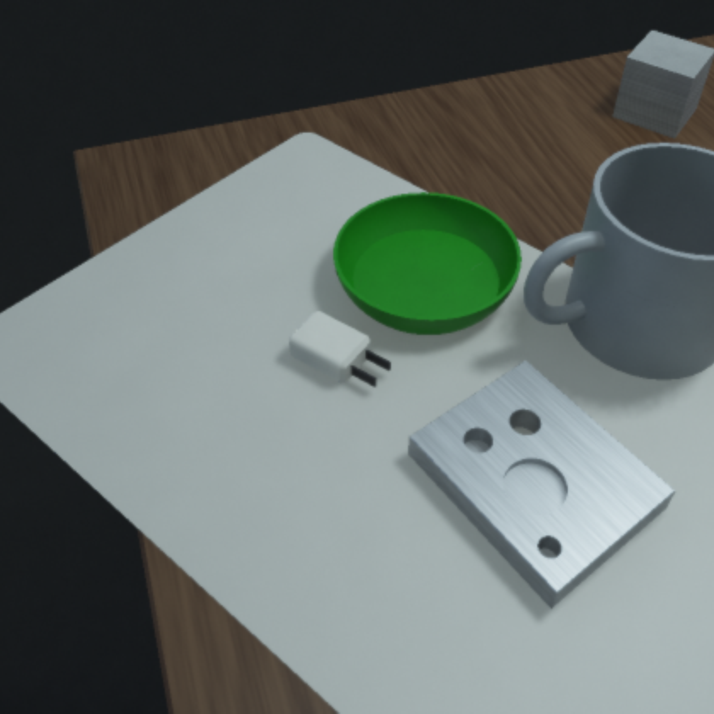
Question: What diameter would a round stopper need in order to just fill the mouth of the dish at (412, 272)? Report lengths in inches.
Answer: 4.0

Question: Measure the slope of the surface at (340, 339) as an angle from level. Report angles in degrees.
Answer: 0

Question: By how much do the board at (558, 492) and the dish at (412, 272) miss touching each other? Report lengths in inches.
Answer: 1.4

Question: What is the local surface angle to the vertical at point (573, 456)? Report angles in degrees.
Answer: 90

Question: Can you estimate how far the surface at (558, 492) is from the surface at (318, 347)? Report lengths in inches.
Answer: 5.4

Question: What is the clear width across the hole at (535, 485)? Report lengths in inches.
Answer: 1.1

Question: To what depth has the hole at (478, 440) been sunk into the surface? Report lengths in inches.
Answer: 0.4

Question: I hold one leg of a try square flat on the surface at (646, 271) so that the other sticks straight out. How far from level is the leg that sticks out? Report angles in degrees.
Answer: 0

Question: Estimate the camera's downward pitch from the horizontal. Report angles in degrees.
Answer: 50

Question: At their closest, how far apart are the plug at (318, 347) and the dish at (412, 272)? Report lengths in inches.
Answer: 0.5

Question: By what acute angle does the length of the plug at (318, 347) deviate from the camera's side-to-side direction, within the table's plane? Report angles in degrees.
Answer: 36

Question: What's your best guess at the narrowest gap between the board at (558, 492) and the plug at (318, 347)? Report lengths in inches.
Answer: 1.5

